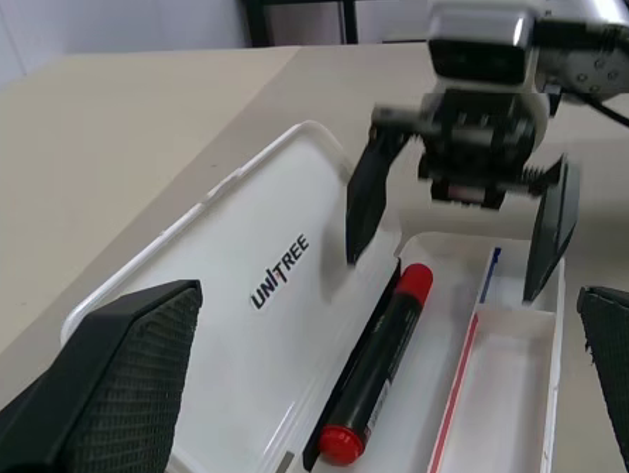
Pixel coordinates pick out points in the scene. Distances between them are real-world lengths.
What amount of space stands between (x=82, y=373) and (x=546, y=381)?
22.8 cm

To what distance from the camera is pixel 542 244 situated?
0.238 meters

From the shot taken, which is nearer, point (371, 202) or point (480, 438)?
point (480, 438)

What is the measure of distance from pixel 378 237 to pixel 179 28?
830mm

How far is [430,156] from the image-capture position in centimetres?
28.0

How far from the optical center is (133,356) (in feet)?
0.243

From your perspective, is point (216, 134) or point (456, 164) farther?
point (216, 134)

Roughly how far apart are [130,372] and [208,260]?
14.8cm

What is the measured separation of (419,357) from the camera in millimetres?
268

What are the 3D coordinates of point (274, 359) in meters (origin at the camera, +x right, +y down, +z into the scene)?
(-0.017, 0.052, 0.231)

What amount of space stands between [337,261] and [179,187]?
24.9 centimetres

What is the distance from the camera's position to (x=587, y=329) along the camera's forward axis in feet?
0.317

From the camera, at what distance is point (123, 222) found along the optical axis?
44.9cm

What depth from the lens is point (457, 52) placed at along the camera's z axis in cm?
23.6

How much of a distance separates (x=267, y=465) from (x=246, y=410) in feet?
0.075

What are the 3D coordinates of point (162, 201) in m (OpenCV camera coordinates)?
(-0.125, -0.029, 0.472)

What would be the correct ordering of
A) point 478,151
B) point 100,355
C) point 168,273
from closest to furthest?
1. point 100,355
2. point 168,273
3. point 478,151

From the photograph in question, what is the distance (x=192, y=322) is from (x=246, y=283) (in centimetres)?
12.9

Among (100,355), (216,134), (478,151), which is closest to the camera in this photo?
(100,355)

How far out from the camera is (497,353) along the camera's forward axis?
10.35 inches

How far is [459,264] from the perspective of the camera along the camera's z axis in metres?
0.331

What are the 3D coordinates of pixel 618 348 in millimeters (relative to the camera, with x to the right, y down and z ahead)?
(49, 18, 85)
